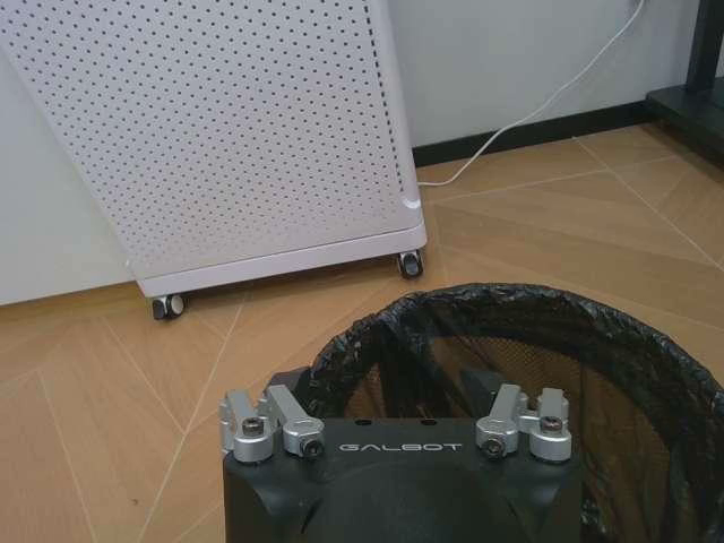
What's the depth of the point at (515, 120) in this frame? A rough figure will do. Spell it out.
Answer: one hundred sixteen centimetres
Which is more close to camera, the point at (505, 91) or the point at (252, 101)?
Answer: the point at (252, 101)
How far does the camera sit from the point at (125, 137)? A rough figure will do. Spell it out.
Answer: sixty-eight centimetres
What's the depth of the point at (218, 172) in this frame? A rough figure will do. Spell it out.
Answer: seventy-one centimetres
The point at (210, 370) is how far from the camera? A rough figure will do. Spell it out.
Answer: seventy-three centimetres
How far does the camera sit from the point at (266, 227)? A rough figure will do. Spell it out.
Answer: seventy-six centimetres
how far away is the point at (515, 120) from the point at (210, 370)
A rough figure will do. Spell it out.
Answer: ninety-six centimetres
